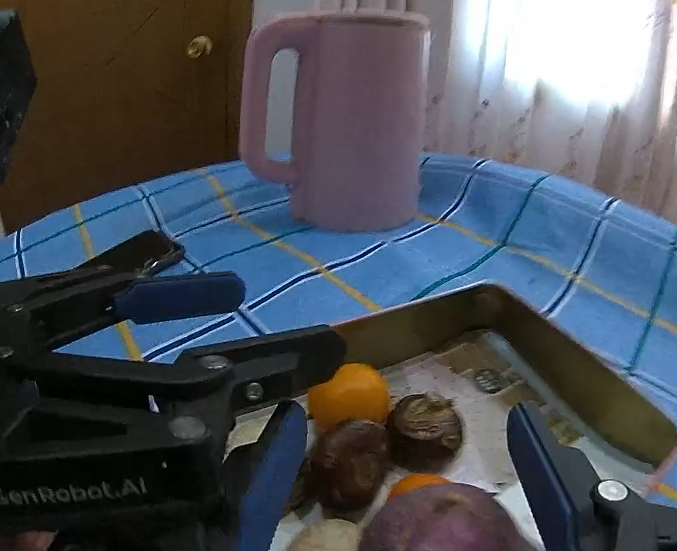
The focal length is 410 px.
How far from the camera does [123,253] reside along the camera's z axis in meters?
0.35

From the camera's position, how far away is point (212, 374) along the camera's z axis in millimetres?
90

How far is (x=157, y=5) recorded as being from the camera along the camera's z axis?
2.518 ft

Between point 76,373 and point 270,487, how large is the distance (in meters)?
0.05

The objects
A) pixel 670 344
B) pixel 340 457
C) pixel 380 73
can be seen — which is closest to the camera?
pixel 340 457

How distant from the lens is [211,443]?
0.07 m

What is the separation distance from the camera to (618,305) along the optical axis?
0.909ft

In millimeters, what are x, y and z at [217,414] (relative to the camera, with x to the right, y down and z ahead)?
(-27, 29, 83)

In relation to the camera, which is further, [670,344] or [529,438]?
[670,344]

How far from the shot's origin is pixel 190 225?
399 millimetres

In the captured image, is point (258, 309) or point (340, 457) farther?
point (258, 309)

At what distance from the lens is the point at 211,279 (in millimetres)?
174

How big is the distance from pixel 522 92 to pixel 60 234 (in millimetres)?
1095

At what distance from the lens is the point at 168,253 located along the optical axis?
1.131ft

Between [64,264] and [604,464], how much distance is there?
1.479 feet

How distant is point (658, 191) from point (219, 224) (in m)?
1.44

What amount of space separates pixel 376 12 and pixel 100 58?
0.81 meters

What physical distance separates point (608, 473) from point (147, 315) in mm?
226

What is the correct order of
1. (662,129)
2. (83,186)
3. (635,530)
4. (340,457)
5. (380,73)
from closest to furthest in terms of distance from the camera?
1. (635,530)
2. (340,457)
3. (380,73)
4. (83,186)
5. (662,129)

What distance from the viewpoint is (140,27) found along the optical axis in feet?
2.54

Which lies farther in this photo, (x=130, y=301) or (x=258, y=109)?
(x=258, y=109)

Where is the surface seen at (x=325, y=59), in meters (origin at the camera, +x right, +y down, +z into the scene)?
(-0.018, -0.193, 0.332)

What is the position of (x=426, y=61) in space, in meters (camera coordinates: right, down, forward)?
(0.078, -0.210, 0.353)
